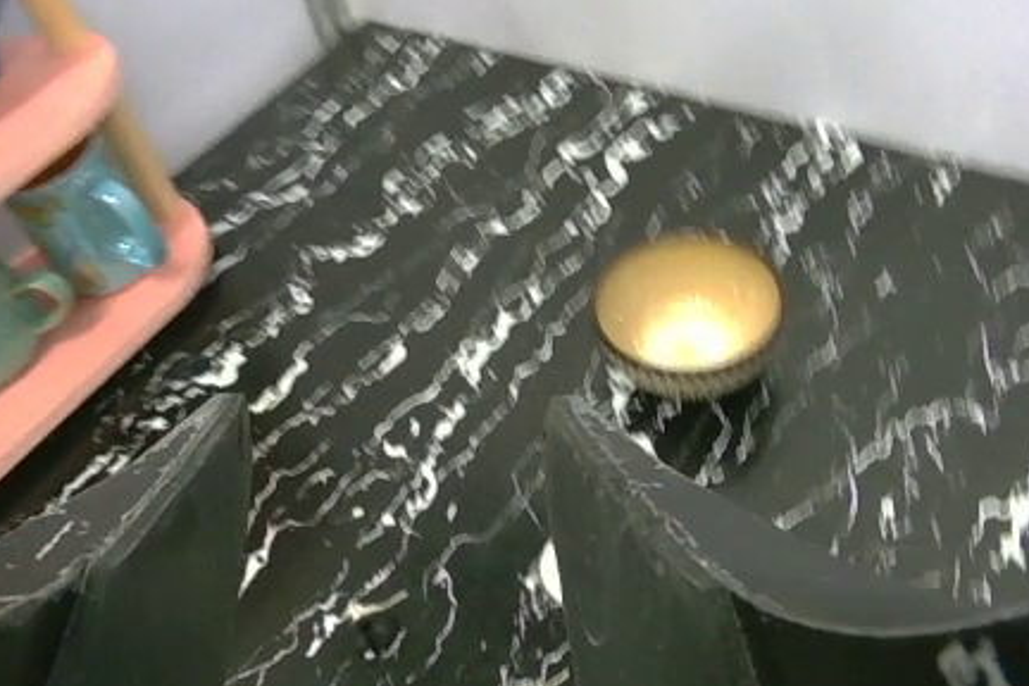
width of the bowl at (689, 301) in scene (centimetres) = 10.4
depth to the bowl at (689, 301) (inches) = 23.0
